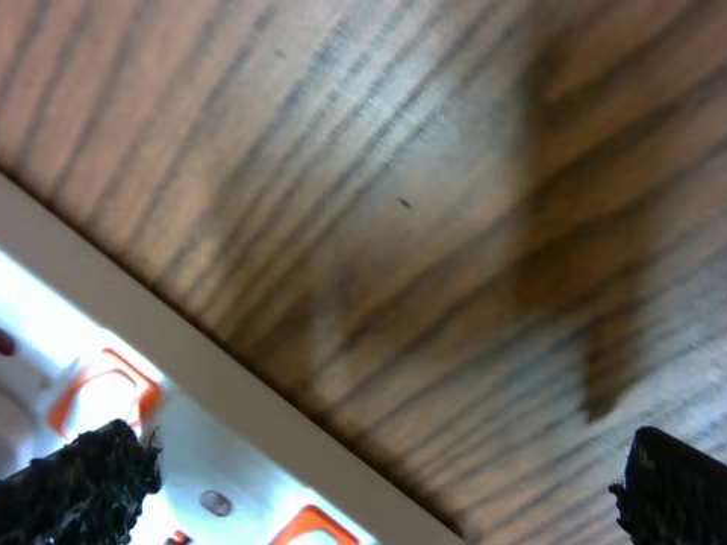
1. What's the extra depth of point <168, 389> beyond point <664, 473>?
2.2 cm
2. Distance of point <589, 292> from the lens?
9.3 cm
3. How far away from the viewer does point <723, 513> sit?
6.7 cm
4. Depth reading at point <3, 288>?
10.1 cm
5. Determine whether point <453, 397> is located at a distance greater than 27 cm from the camera.
no
6. Say the depth of point <197, 68>.
9.5 cm
